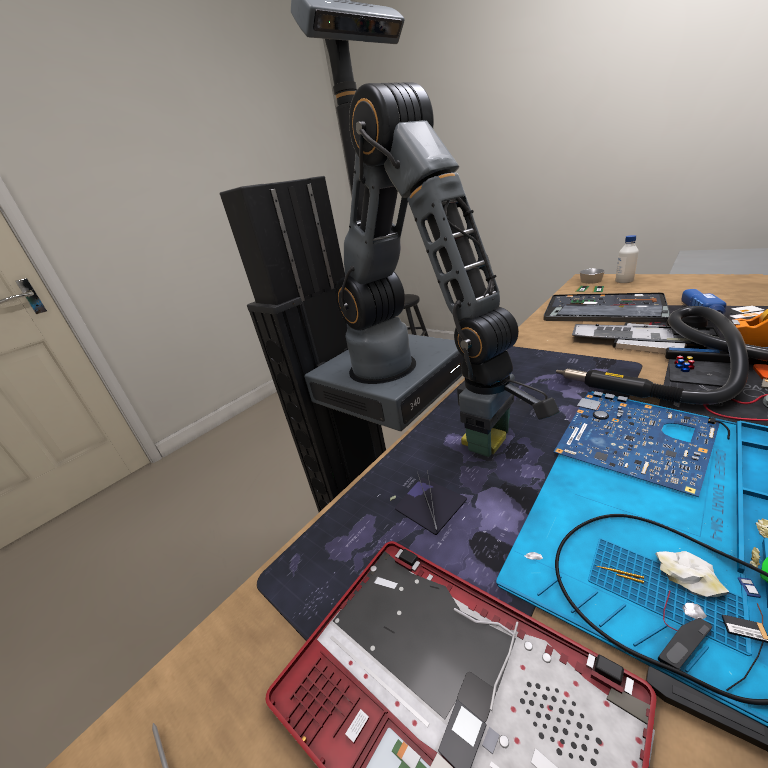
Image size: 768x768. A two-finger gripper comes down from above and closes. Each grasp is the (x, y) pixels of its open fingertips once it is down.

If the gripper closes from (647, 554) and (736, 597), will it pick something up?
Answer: Yes

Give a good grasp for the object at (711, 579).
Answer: [[643, 552], [742, 600]]

